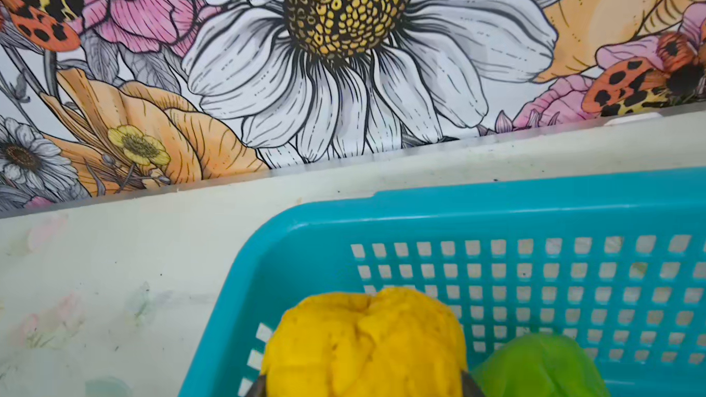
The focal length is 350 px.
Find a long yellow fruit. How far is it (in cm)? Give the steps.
Position in the image: (364, 362)
Endpoints: (266, 387), (460, 387)
Size in pixels = 460 − 266 = 194 px
Physical size ≈ 4.4 cm
Distance from the camera = focal length × physical size ÷ size in pixels = 350 × 4.4 ÷ 194 = 7.9 cm
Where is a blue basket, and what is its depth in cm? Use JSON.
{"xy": [704, 274], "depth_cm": 13.5}
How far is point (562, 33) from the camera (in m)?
0.268
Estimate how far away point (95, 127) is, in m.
0.383
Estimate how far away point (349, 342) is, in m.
0.080
